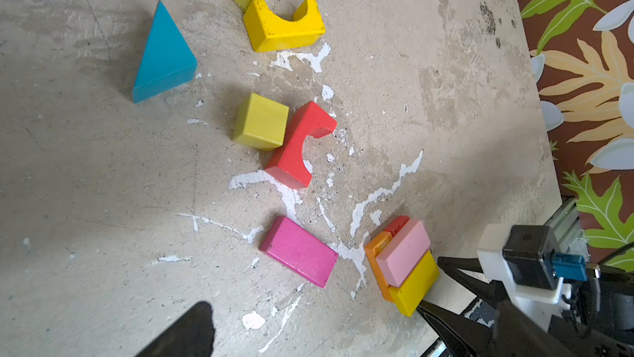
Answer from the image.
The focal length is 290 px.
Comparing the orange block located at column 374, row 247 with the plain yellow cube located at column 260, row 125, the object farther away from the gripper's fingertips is the orange block.
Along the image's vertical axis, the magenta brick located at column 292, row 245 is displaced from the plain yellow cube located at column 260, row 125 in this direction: down.
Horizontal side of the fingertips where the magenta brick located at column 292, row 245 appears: left
